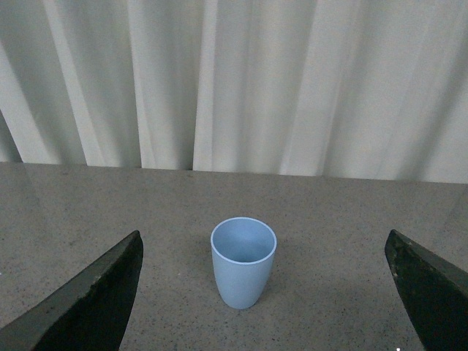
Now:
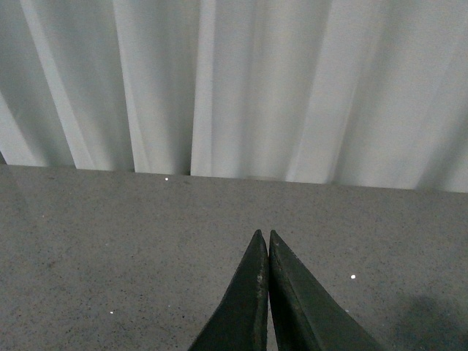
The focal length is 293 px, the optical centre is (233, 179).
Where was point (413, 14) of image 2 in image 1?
[383, 25]
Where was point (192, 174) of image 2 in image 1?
[194, 169]
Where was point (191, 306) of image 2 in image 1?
[198, 274]
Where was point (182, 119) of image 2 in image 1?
[185, 118]
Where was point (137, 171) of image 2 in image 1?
[143, 167]
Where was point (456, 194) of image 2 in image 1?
[432, 184]
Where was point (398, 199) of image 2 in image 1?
[380, 189]
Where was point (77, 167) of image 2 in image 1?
[88, 164]
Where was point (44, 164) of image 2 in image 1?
[58, 161]
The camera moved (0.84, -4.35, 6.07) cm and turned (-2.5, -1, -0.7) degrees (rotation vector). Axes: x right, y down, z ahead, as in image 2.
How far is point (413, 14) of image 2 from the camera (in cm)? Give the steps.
Match in image 1: (383, 25)
Lens distortion: small
Corrected for the turn = (383, 25) rotated by (2.5, 1, 0.7) degrees = (395, 9)
Disparity in x = 395 - 413 = -18 px
Pixels from centre = 395 - 233 = 162 px
Depth = (focal length * move right - pixels from centre * move ahead) / disparity = (293 * 0.84 - 162 * 6.07) / (-18) = (246.12 - 983.34) / (-18) = -737.22 / (-18) = 41.0 cm
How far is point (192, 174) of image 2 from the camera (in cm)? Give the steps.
Match in image 1: (194, 169)
Lens distortion: small
Corrected for the turn = (194, 169) rotated by (2.5, 1, 0.7) degrees = (199, 156)
Disparity in y = 156 - 174 = -18 px
Pixels from centre = 156 - 179 = -23 px
Depth = (focal length * move down - pixels from centre * move ahead) / disparity = (293 * (-4.35) - (-23) * 6.07) / (-18) = (-1274.55 - (-139.61)) / (-18) = -1134.94 / (-18) = 63.1 cm
